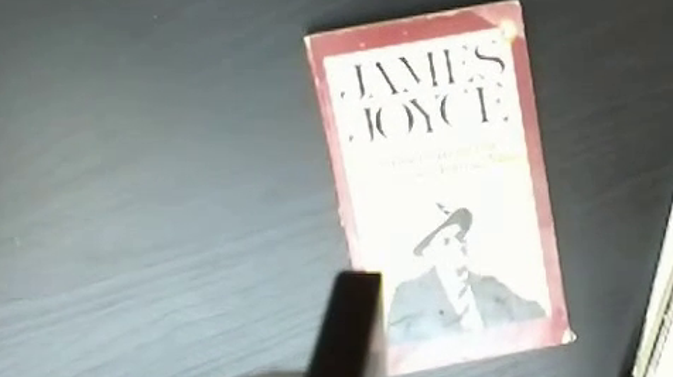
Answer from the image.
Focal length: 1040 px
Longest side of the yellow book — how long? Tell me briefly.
Maybe 186 mm.
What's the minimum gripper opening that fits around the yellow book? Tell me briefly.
About 109 mm.
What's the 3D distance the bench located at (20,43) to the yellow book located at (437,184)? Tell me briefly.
~215 mm
